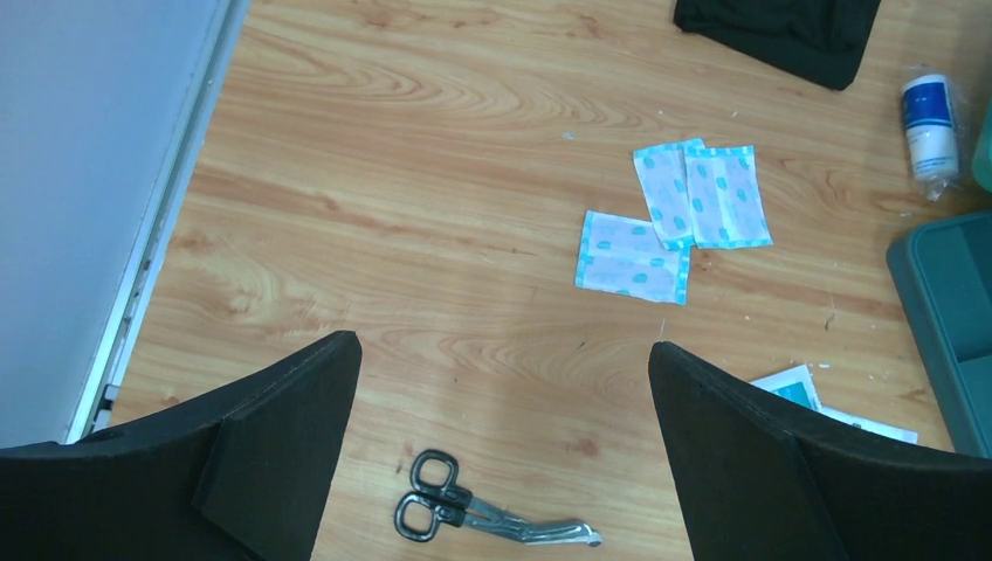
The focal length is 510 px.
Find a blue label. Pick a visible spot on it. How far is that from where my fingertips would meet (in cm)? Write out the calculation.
Where the fingertips would meet: pixel (502, 348), depth ≈ 14.9 cm
Blue label: pixel (924, 98), depth ≈ 41.1 cm
Forward = object depth - fingertip depth = 41.1 - 14.9 = 26.2 cm
Right of the fingertips ≈ 34.7 cm
Down from the fingertips ≈ -17.3 cm
Straight-line distance = √(forward² + right² + down²) = √(26.2² + 34.7² + (-17.3)²) = 46.8 cm
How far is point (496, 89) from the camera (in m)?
0.42
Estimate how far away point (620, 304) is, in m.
0.39
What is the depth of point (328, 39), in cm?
42.2
